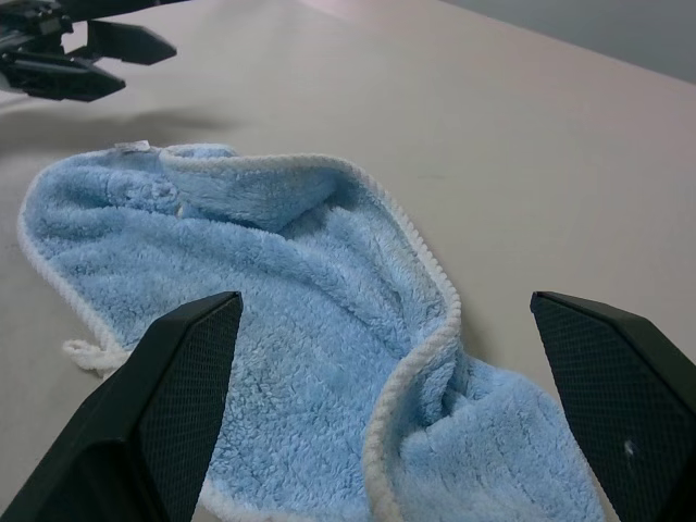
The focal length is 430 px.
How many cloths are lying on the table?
There is one cloth on the table.

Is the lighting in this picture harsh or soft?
Soft and fairly even.

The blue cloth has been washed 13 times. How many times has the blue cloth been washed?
13 times.

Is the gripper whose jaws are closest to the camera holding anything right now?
No, its jaws are open with nothing gripped between them.

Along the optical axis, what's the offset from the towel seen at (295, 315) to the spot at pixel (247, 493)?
-4.9 centimeters.

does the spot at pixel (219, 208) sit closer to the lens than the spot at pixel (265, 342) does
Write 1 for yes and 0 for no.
0

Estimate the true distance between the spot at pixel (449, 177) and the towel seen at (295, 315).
14.3 centimeters.

